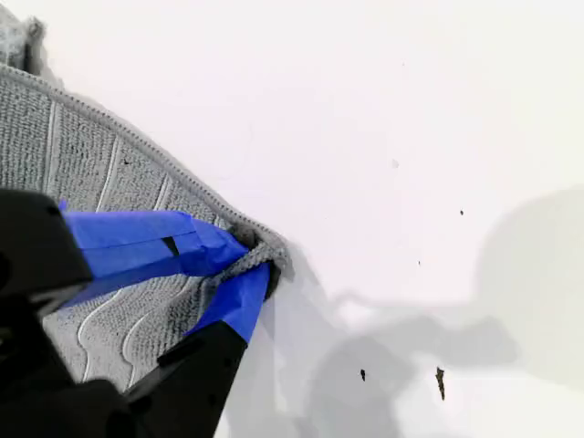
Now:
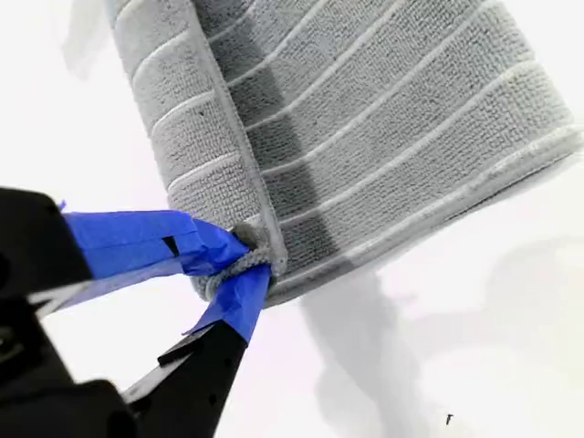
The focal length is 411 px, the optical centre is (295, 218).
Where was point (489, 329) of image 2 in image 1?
out of view
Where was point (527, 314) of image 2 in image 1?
out of view
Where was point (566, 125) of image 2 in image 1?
out of view
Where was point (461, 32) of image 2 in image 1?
out of view
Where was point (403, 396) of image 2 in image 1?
out of view
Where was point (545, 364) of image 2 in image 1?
out of view
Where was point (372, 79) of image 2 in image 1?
out of view
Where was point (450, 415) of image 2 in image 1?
out of view
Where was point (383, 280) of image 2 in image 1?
out of view
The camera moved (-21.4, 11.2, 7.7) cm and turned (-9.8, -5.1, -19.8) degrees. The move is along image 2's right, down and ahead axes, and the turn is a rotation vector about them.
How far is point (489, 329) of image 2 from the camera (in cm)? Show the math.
Match in image 1: out of view, so can't triangulate
Depth by eye ≈ 18.0 cm
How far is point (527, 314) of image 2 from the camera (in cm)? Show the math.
Match in image 1: out of view, so can't triangulate
Depth by eye ≈ 17.0 cm
